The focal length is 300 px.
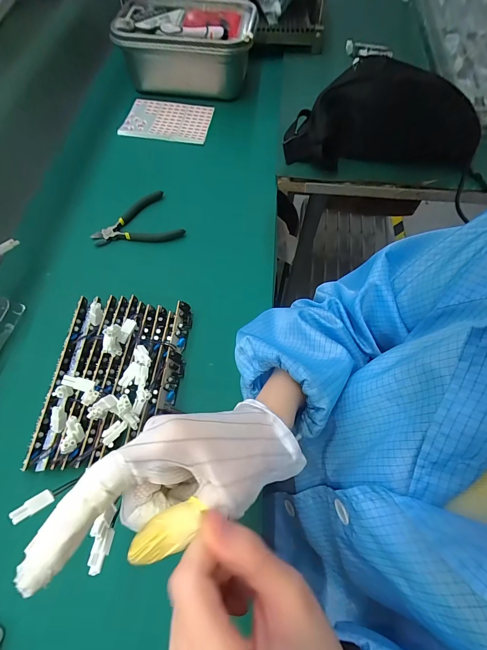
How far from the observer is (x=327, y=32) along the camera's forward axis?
661 millimetres

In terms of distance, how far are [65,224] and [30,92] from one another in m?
0.303

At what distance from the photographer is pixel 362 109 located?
431mm

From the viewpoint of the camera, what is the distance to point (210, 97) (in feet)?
1.909

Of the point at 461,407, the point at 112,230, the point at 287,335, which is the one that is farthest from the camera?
the point at 112,230

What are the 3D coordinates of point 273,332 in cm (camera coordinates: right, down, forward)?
(3.2, 1.0, 33.1)

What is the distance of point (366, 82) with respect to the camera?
1.383 ft

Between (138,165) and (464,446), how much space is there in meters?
0.613

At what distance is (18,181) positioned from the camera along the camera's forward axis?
28.00 inches

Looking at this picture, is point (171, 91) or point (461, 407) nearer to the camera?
point (461, 407)

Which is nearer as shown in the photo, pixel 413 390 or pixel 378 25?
pixel 413 390

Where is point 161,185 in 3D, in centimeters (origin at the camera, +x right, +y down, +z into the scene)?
(-16.0, -26.6, 58.8)

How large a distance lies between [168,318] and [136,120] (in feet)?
1.393

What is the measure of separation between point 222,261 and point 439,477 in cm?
67.8

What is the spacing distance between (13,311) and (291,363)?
1.074 feet

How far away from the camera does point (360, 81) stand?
42.2cm

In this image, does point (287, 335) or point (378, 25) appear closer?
point (287, 335)

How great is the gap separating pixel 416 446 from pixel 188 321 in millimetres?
257

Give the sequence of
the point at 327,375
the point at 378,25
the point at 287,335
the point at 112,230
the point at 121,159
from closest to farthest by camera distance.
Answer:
the point at 327,375 → the point at 287,335 → the point at 112,230 → the point at 121,159 → the point at 378,25

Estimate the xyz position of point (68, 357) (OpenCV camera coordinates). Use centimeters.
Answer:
(-19.4, 3.7, 32.1)

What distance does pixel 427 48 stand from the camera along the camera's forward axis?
660 mm

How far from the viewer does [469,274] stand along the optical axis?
0.229 m

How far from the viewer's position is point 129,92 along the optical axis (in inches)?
23.52
